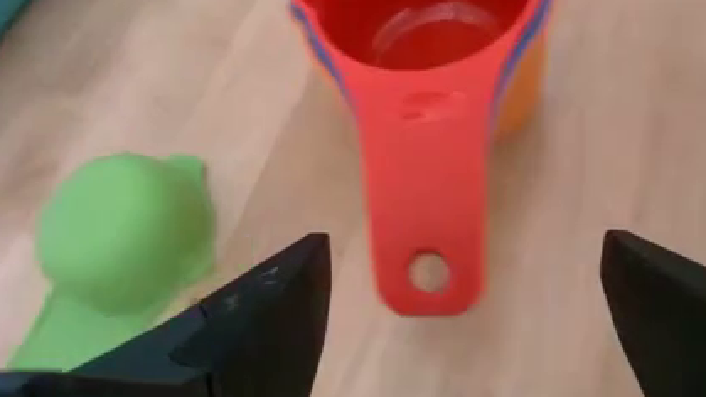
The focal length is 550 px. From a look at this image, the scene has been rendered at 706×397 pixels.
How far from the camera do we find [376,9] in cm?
20.2

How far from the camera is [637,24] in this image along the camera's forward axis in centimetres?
20.6

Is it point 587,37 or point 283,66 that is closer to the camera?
point 587,37

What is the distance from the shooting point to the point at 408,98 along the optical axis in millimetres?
150

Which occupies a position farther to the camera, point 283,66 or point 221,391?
point 283,66

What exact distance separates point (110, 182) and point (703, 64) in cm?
22.4

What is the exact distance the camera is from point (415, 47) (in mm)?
206

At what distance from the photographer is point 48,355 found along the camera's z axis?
0.207m

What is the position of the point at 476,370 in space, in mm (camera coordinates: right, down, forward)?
(39, 54, 170)

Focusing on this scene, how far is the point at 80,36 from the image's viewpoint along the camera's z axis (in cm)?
29.1

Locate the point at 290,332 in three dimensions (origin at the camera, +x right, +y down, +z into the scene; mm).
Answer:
(-9, 20, 85)

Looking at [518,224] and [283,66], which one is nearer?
[518,224]

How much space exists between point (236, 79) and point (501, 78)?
0.140 meters

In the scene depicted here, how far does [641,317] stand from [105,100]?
0.822ft

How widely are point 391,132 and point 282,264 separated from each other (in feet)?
0.217

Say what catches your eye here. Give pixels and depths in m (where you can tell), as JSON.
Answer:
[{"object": "red measuring cup", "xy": [422, 29], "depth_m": 0.207}, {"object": "orange cup", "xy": [524, 73]}]

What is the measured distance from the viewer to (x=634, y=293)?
8.9 cm

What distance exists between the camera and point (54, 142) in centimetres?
26.2
